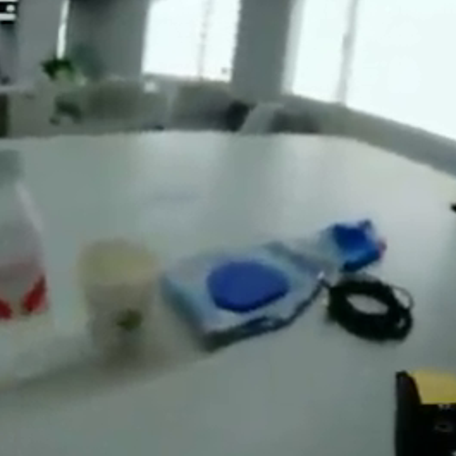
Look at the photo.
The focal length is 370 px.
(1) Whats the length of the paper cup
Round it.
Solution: 9 cm
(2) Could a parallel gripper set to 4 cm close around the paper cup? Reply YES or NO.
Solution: NO
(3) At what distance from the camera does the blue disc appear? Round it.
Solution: 40 cm
